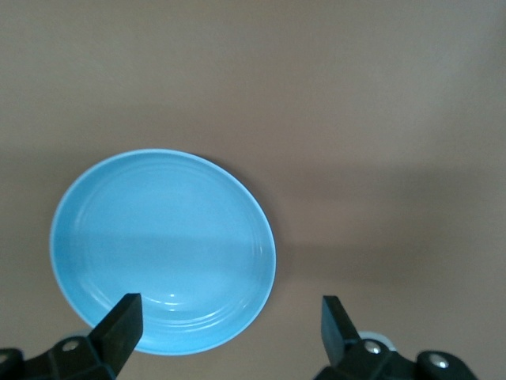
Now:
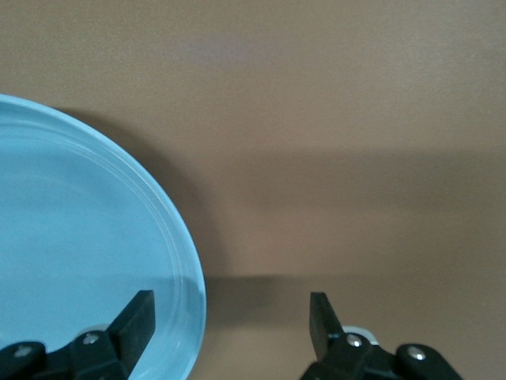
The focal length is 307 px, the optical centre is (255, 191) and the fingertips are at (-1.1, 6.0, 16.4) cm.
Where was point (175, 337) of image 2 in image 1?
[254, 282]
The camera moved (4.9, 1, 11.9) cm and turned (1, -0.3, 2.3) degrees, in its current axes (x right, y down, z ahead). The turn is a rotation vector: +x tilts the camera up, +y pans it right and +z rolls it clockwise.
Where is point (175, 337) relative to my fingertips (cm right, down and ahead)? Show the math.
Match in image 1: (254, 282)
Lens distortion: small
With the camera's turn undone = (254, 282) rotated by (-1, 0.3, -2.3) degrees = (259, 288)
Shift in x = 259 - 175 = 84 px
Pixels from centre = 259 - 255 = 4 px
Depth = (focal length · move right - pixels from centre · move ahead) / shift = (307 · 4.9 - 4 · 11.9) / 84 = (1504.3 - 47.6) / 84 = 1456.7 / 84 = 17.3 cm
Right of the camera = (x - centre x) · depth / focal length = (175 - 255) · 17.3 / 307 = -4.5 cm
Down from the camera = (y - centre y) · depth / focal length = (337 - 191) · 17.3 / 307 = 8.2 cm
Offset = (right, down, depth) - fingertips = (-4.5, 8.2, 17.3) - (-1.1, 6.0, 16.4) = (-3.4, 2.2, 0.9) cm
Between the fingers? no
